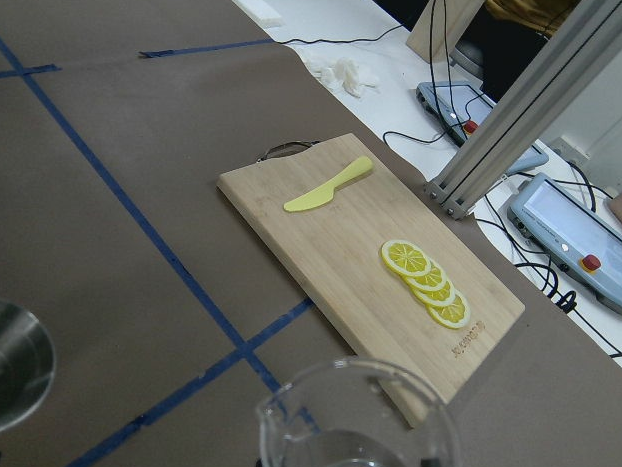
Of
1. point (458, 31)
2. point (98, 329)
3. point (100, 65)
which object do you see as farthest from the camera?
point (458, 31)

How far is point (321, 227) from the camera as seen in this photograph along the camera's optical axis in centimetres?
51.9

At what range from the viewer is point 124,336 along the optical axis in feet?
1.24

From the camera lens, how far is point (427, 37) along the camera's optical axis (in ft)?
3.96

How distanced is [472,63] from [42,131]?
131.5 cm

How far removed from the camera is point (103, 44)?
0.60 meters

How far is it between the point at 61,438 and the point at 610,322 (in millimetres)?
871

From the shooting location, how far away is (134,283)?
409 mm

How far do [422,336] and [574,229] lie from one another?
619 millimetres

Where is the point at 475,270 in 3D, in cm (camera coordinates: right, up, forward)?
(20.5, -4.6, 57.6)

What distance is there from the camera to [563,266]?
854 millimetres

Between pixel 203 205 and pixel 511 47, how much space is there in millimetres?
1252

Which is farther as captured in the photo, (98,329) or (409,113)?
(409,113)

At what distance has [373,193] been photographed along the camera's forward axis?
594 millimetres

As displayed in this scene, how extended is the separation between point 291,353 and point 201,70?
0.43m

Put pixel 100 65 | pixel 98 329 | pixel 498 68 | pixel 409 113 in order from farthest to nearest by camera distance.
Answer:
pixel 498 68
pixel 409 113
pixel 100 65
pixel 98 329

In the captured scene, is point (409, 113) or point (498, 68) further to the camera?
point (498, 68)

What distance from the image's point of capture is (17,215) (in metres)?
0.41

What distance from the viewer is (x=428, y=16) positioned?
118.5 cm

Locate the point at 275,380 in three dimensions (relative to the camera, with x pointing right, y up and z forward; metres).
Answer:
(-0.031, -0.128, 0.405)

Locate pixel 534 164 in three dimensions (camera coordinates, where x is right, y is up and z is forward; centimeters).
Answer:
(50.1, 15.5, 103.4)

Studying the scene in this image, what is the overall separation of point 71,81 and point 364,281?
0.41m

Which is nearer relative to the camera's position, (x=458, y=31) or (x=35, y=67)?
(x=35, y=67)
